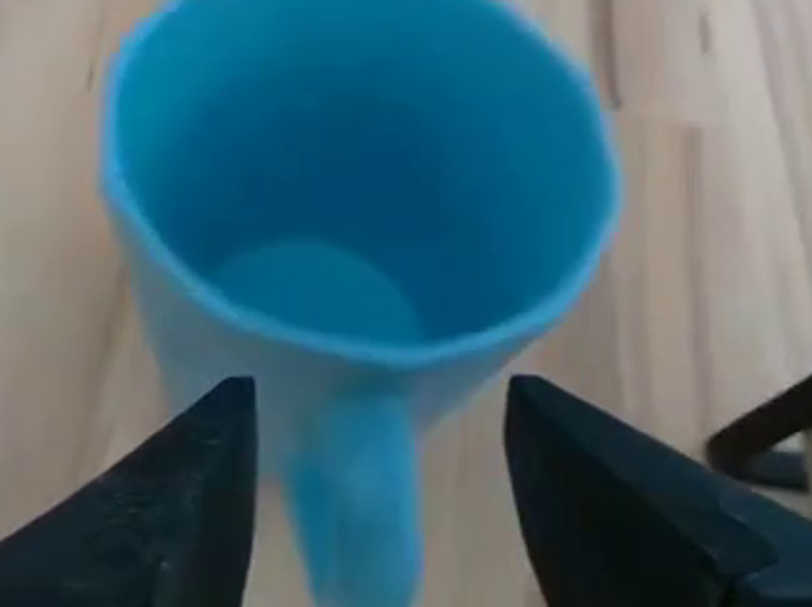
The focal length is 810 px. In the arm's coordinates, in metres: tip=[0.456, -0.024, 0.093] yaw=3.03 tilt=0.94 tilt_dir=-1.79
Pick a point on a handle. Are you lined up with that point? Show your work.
Handle: pixel (351, 475)
Spot straight below the gripper: (369, 449)
Offset right in the image ≈ -0.003 m
Offset up in the image ≈ -0.004 m
Image right, in the arm's axes = (cos(yaw), sin(yaw)) = (cos(3.03), sin(3.03)) = (-0.994, 0.111)
Image up, in the arm's axes = (-sin(yaw), cos(yaw)) = (-0.111, -0.994)
Move = offset right × image right + offset up × image up = -0.003 × (-0.994, 0.111) + (-0.004) × (-0.111, -0.994) = (0.003, 0.004) m
New position = tip + move = (0.456, -0.024) + (0.003, 0.004) = (0.459, -0.020) m
Distance to move = √(0.003² + 0.004²) = 0.005 m
Lined up (within 0.02 m)? 0.005 < 0.02, so yes
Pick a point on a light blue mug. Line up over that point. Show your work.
Light blue mug: pixel (361, 178)
Spot straight below the gripper: (369, 449)
Offset right in the image ≈ 0.008 m
Offset up in the image ≈ 0.084 m
Image right, in the arm's axes = (cos(yaw), sin(yaw)) = (cos(3.03), sin(3.03)) = (-0.994, 0.111)
Image up, in the arm's axes = (-sin(yaw), cos(yaw)) = (-0.111, -0.994)
Move = offset right × image right + offset up × image up = 0.008 × (-0.994, 0.111) + 0.084 × (-0.111, -0.994) = (-0.017, -0.083) m
New position = tip + move = (0.456, -0.024) + (-0.017, -0.083) = (0.439, -0.107) m
Distance to move = √((-0.017)² + (-0.083)²) = 0.085 m
Already lined up (within 0.02 m)? 0.085 ≥ 0.02, so no
